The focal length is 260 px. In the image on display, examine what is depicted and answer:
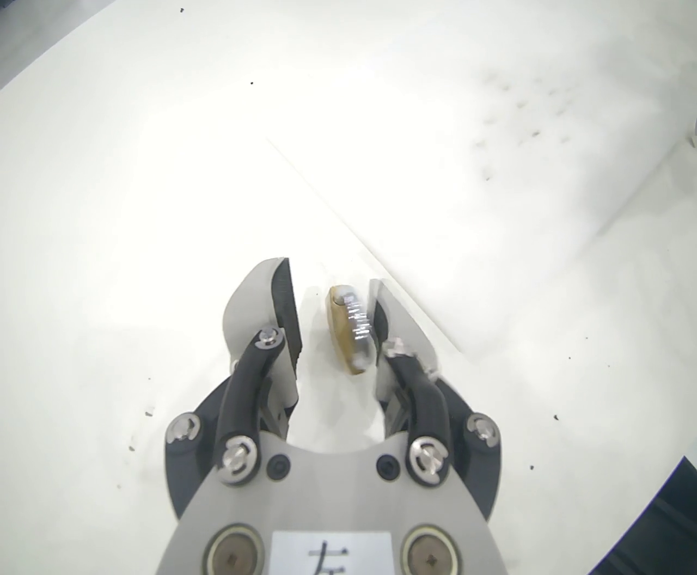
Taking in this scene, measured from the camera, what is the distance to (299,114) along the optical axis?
18.1cm

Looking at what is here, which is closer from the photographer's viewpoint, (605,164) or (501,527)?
(501,527)

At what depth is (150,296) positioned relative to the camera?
164 mm

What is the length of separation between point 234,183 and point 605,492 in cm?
31.5

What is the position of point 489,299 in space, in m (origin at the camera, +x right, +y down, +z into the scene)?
(0.094, 0.008, 0.161)

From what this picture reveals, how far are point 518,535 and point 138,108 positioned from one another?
0.389 metres

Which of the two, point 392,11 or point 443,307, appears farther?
point 392,11

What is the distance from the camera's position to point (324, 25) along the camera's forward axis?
0.193 metres

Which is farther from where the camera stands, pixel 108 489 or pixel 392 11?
pixel 392 11

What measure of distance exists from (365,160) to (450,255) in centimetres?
8.5

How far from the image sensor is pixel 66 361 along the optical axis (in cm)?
15.9

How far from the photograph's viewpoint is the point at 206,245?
16.9cm

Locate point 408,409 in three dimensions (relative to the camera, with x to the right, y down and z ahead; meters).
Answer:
(0.020, 0.035, 0.075)

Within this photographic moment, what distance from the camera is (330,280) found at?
0.164m

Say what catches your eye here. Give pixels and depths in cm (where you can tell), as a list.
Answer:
- brass padlock (348,325): 11.2 cm
- white sticker (330,553)

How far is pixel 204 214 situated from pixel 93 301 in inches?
3.69

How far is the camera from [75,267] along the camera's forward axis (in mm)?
168

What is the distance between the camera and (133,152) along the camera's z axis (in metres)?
0.179
